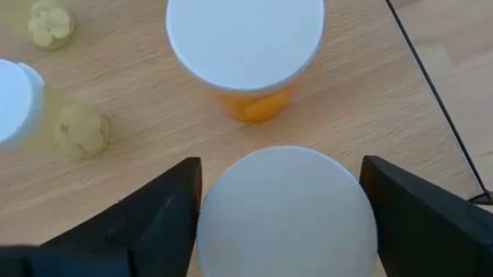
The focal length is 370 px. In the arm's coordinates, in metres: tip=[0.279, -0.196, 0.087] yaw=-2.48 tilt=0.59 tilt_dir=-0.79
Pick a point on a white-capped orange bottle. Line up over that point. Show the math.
White-capped orange bottle: pixel (286, 228)
Going straight down, the gripper lands at: (285, 172)
Offset right in the picture ~ 0.000 m
Offset up in the picture ~ -0.015 m
Picture right, in the arm's axes = (cos(yaw), sin(yaw)) = (cos(-2.48), sin(-2.48)) = (-0.789, -0.614)
Picture up, in the arm's axes = (-sin(yaw), cos(yaw)) = (0.614, -0.789)
Move = offset right * picture right + offset up * picture up = 0.000 * (-0.789, -0.614) + (-0.015) * (0.614, -0.789) = (-0.009, 0.012) m
New position = tip + move = (0.279, -0.196) + (-0.009, 0.012) = (0.270, -0.184) m
Length of the move = sqrt((-0.009)**2 + 0.012**2) = 0.015 m
Lined up before moving (within 0.02 m)? 0.015 < 0.02, so yes
